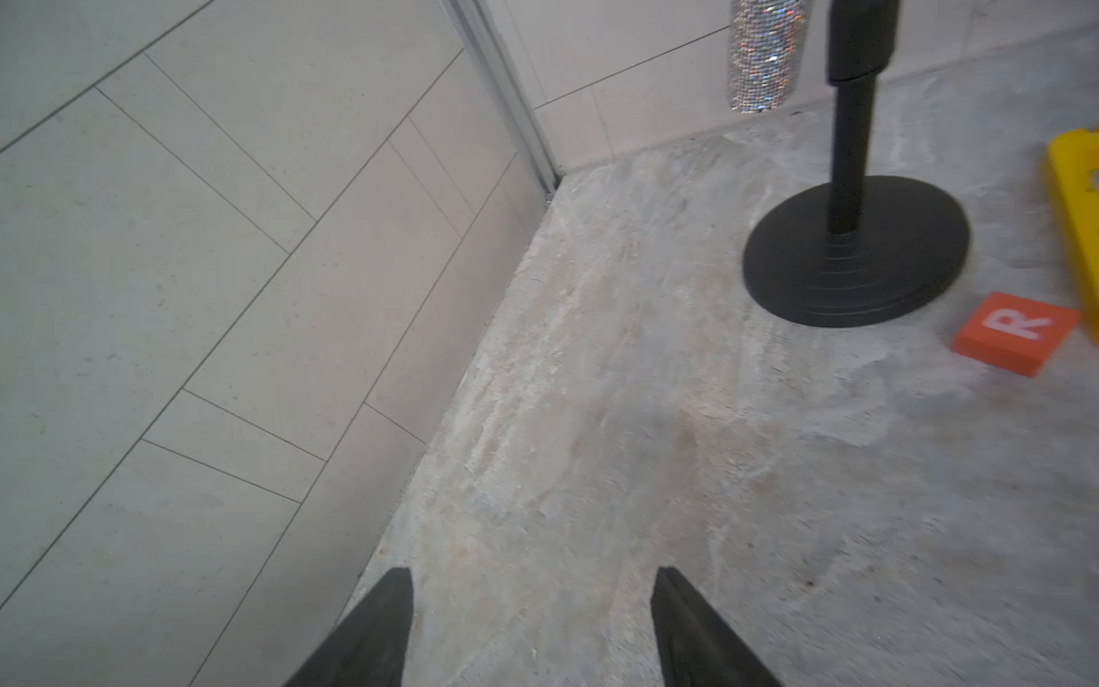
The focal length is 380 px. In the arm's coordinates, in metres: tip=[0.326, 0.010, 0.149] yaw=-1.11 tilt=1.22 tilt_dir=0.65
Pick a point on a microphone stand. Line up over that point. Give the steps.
Microphone stand: at (856, 250)
Where the gripper would land: (663, 644)
Error right in the picture ≈ 0.169 m
Error up in the picture ≈ 0.187 m
Picture right, in the arm's axes = (cos(yaw), sin(yaw)) = (cos(-1.11), sin(-1.11)) = (0.445, -0.896)
Picture up, in the arm's axes = (-sin(yaw), cos(yaw)) = (0.896, 0.445)
Move = error right × picture right + error up × picture up = 0.169 × (0.445, -0.896) + 0.187 × (0.896, 0.445) = (0.243, -0.068) m
Goal = tip + move = (0.326, 0.010) + (0.243, -0.068) = (0.569, -0.058) m
Length of the move = √(0.243² + (-0.068)²) = 0.252 m
Already lined up (within 0.02 m)? 0.252 ≥ 0.02, so no
